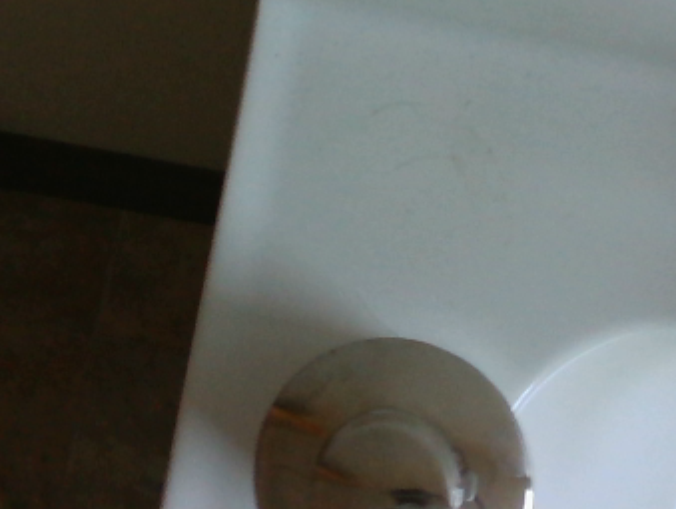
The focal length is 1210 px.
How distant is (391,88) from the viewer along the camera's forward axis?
42.5cm

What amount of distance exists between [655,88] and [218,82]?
38.6cm

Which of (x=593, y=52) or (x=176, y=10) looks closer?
(x=593, y=52)

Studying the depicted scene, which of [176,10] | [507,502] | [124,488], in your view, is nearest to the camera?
[507,502]

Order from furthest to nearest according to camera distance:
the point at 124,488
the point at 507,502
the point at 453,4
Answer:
1. the point at 124,488
2. the point at 453,4
3. the point at 507,502

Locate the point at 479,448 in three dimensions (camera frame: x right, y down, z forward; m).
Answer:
(0.032, 0.044, 0.280)

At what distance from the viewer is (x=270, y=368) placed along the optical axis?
0.42m

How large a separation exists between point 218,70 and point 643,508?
15.54 inches

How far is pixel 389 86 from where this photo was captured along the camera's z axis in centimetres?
42.6

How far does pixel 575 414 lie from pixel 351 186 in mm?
110

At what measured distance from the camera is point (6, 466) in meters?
1.28

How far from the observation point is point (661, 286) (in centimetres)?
42.0

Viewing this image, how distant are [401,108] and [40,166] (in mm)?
881

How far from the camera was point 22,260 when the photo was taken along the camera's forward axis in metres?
1.29

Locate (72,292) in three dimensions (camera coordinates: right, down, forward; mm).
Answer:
(-278, 39, 1286)

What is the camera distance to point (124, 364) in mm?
1279

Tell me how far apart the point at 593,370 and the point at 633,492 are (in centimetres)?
4.5

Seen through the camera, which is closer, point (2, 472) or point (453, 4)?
point (453, 4)

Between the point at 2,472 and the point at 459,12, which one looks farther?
the point at 2,472

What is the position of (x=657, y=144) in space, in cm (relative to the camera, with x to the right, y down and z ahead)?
(11.2, -3.9, 42.2)

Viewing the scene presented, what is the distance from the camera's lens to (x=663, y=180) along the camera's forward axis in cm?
42.1

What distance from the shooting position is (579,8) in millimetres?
392

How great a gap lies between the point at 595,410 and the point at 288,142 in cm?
14.1
